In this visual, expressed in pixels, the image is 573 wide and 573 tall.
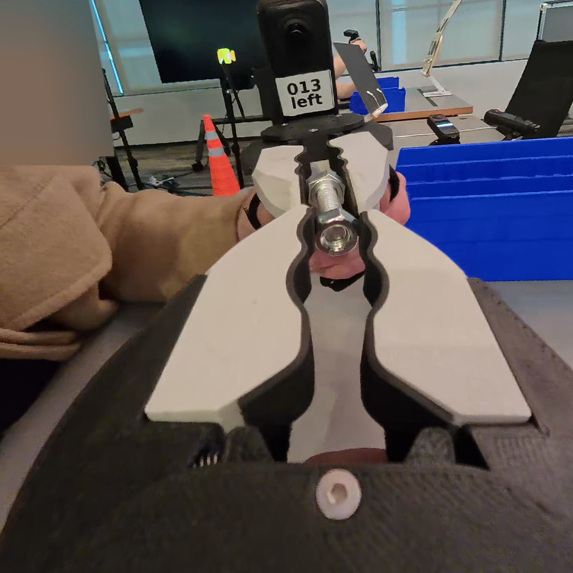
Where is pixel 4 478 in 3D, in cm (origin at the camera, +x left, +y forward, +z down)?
(17.6, 28.9, 11.8)

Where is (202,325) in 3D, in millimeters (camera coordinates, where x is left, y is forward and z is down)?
(17, 86, 7)

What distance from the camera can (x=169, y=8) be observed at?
345.9 centimetres

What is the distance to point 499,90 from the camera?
4.110m

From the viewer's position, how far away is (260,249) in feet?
0.347

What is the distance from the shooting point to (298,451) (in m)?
0.258

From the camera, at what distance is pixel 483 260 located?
1.143 feet

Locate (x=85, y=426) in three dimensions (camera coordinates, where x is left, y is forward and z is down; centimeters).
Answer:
(3.2, 7.1, 2.2)

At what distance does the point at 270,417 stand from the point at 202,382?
1.4 cm

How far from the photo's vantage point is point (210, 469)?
5.9cm

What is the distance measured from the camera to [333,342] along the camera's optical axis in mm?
337

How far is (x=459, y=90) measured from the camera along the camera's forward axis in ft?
13.829

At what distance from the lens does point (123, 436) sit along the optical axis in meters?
0.069
